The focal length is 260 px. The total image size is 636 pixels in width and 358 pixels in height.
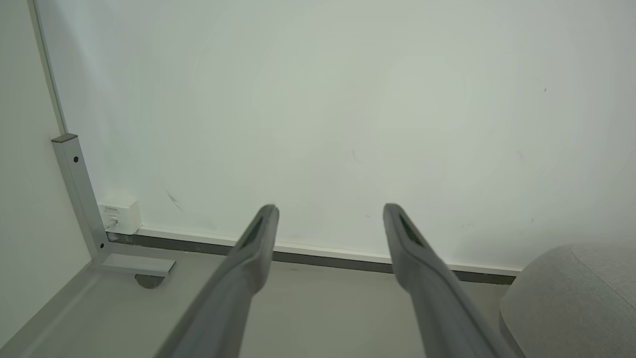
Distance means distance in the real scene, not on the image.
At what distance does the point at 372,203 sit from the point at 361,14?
0.442 meters

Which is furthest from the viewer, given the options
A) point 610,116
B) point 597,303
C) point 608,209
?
point 608,209

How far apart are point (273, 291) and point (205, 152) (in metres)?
0.409

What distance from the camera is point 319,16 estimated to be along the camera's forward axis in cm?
53.5

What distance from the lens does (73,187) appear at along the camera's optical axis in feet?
1.748

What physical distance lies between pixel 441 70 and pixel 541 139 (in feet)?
1.061

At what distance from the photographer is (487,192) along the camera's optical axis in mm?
691

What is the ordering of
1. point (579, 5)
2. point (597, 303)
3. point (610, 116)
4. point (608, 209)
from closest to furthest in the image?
point (597, 303) < point (579, 5) < point (610, 116) < point (608, 209)

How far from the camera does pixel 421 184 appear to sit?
0.685 m

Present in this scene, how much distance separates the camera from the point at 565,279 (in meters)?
0.459

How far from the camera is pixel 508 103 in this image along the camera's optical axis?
0.593 metres

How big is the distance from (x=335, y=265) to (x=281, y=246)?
18.1 cm

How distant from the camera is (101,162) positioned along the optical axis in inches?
26.83

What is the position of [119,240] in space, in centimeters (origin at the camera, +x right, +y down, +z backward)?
(-58.2, 18.0, -75.2)

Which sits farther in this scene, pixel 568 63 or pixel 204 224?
pixel 204 224

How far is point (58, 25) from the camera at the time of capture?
55.1 cm

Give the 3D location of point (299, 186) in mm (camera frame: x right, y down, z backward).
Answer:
(-47, 20, -697)

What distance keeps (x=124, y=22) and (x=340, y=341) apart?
0.849 metres

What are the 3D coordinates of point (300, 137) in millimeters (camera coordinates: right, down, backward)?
(-40, -101, -641)

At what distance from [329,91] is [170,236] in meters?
0.606

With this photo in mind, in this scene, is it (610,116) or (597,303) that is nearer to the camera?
(597,303)

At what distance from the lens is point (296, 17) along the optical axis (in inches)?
21.18

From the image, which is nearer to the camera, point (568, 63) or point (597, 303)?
point (597, 303)
